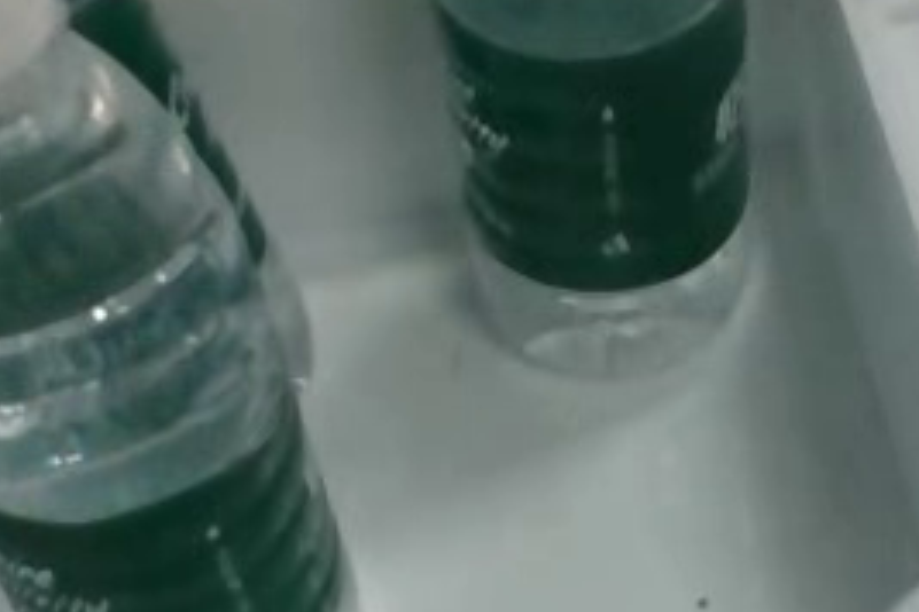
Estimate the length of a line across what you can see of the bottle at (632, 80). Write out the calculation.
True size: about 5.6 cm
Edge pixels: (452, 83), (741, 79)
Size in the image = sqrt((741 - 452)^2 + (83 - 79)^2) = 289 px
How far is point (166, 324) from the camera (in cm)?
31.3
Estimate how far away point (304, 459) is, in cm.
36.5
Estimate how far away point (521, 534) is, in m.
0.442
